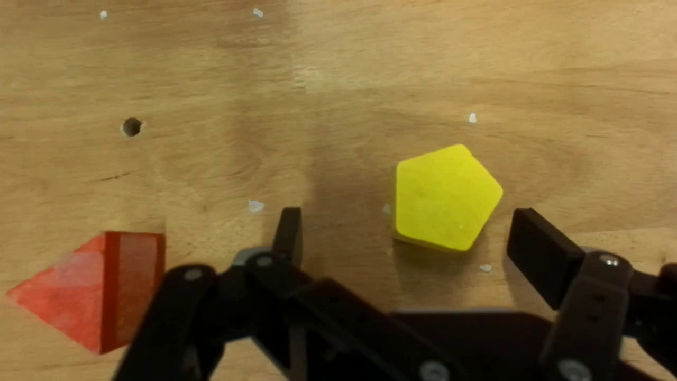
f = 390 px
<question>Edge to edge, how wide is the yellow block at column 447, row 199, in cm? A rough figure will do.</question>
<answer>4 cm</answer>
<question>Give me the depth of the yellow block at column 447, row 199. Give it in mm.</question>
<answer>141 mm</answer>
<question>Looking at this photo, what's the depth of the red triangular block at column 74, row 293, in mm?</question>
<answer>147 mm</answer>
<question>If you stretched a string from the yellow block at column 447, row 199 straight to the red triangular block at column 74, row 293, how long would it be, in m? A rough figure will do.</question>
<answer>0.14 m</answer>
